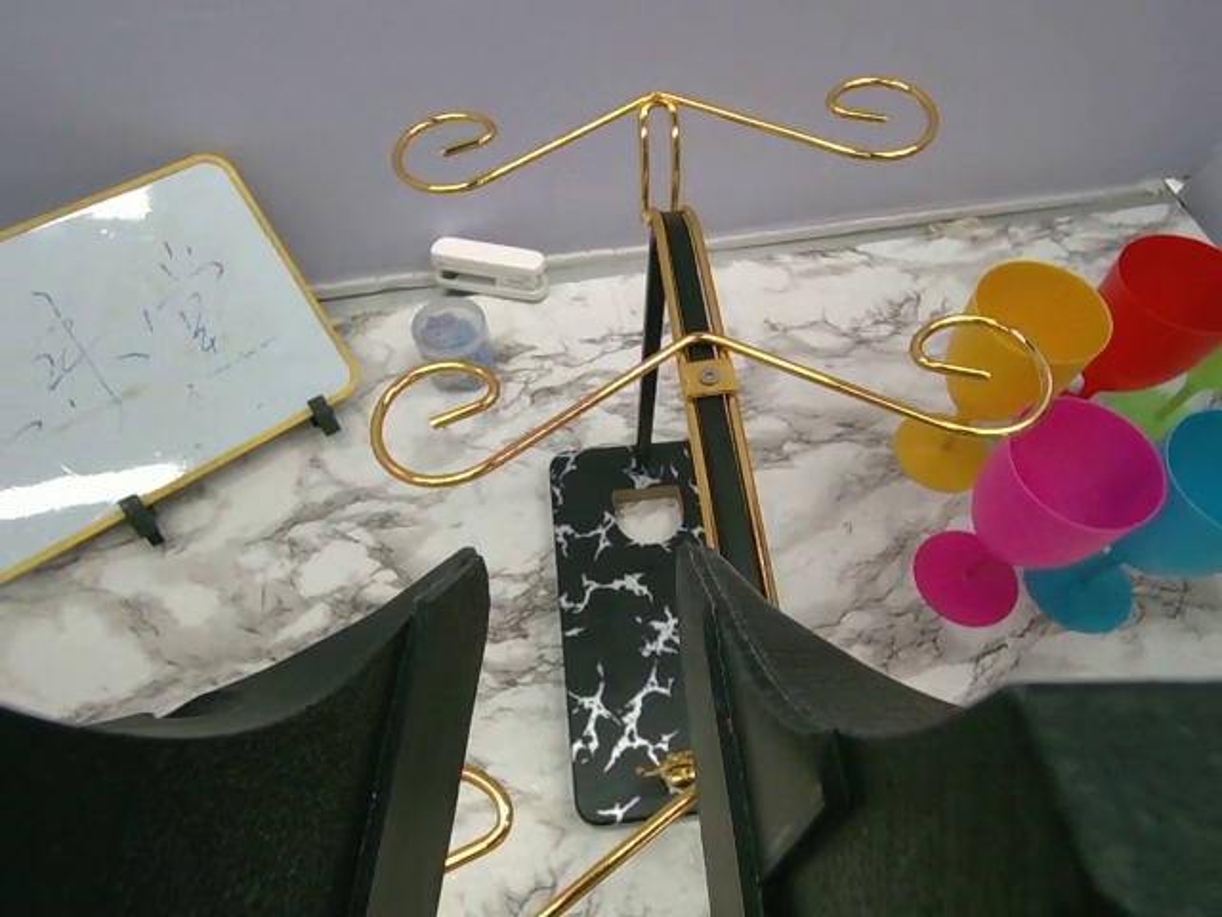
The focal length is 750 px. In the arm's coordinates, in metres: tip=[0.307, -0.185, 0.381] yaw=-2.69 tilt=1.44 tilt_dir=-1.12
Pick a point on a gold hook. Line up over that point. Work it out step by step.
Gold hook: at (659, 100)
Where the gripper would land: (603, 815)
Error right in the picture: about 0.029 m
Error up in the picture: about 0.273 m
Picture right, in the arm's axes = (cos(yaw), sin(yaw)) = (cos(-2.69), sin(-2.69)) = (-0.900, -0.436)
Picture up, in the arm's axes = (-sin(yaw), cos(yaw)) = (0.436, -0.900)
Move = error right * picture right + error up * picture up = 0.029 * (-0.900, -0.436) + 0.273 * (0.436, -0.900) = (0.093, -0.258) m
Goal = tip + move = (0.307, -0.185) + (0.093, -0.258) = (0.400, -0.443) m
Length of the move = sqrt(0.093^2 + (-0.258)^2) = 0.274 m
Lined up to begin with (within 0.02 m)? 0.274 >= 0.02, so no
